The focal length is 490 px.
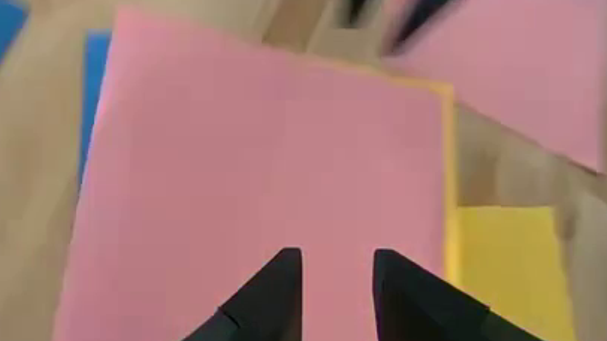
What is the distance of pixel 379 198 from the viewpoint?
32.0cm

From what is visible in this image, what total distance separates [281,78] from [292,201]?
7.9 centimetres

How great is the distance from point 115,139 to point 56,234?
0.187ft

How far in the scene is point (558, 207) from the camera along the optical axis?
1.299 feet

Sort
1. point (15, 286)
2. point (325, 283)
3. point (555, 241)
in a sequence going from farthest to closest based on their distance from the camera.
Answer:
point (555, 241), point (325, 283), point (15, 286)

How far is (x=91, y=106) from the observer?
257 millimetres

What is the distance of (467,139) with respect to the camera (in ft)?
1.215

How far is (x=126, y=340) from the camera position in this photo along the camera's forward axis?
0.770ft

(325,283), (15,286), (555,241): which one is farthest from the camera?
(555,241)

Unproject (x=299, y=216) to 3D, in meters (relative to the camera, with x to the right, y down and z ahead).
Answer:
(-0.002, 0.028, 0.292)

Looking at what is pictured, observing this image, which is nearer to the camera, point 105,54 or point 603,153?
point 105,54

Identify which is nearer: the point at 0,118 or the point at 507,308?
the point at 0,118

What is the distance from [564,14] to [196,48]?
1.187 ft

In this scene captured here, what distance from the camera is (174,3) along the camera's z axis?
0.959ft

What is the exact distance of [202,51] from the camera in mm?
292

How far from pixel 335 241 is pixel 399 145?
87 millimetres

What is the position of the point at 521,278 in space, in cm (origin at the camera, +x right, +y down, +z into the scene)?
(16.1, 8.1, 36.0)

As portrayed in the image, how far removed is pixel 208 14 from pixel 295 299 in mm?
259

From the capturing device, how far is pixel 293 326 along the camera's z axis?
0.070 metres

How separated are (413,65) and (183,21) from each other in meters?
0.171

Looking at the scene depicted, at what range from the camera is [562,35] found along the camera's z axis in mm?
454

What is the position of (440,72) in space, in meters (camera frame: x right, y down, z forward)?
(0.104, -0.075, 0.375)

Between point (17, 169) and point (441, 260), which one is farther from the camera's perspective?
point (441, 260)
